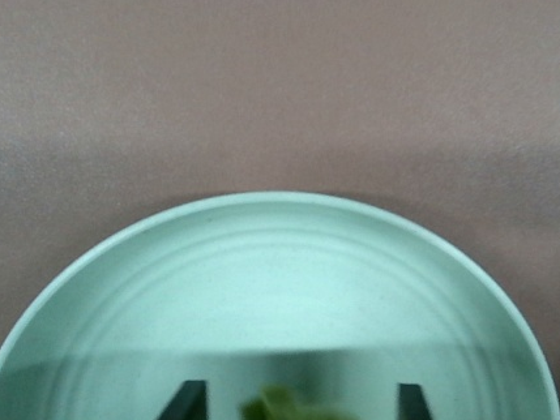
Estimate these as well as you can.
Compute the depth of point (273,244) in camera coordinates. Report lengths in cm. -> 17.1 cm
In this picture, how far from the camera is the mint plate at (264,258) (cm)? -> 17.3 cm
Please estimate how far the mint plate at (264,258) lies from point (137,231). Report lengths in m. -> 0.042 m
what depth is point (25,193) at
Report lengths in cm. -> 18.2 cm
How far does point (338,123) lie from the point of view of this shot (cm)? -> 17.6 cm
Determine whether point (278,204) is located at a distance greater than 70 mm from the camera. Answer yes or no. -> yes
